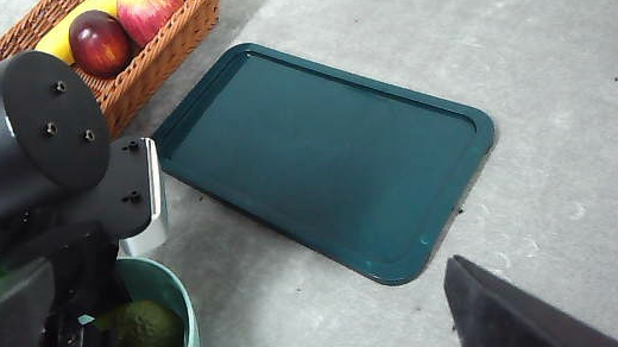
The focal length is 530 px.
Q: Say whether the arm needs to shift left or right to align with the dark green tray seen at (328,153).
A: Right
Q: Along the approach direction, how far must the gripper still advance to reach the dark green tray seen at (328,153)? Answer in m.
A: 0.304 m
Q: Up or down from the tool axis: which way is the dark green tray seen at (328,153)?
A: Down
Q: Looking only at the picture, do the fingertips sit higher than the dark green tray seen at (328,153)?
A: No
